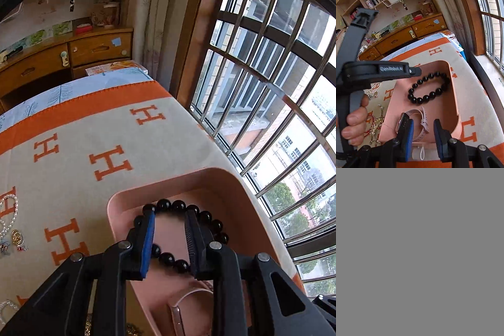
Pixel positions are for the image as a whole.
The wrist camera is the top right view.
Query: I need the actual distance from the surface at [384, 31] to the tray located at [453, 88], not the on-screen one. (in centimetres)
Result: 166.3 cm
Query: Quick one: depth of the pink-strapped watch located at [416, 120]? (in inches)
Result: 7.2 in
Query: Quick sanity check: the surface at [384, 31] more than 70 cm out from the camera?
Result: yes
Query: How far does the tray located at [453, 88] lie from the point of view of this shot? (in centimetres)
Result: 14.8 cm
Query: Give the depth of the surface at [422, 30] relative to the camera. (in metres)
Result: 0.926 m
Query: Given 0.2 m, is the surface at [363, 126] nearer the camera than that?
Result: yes
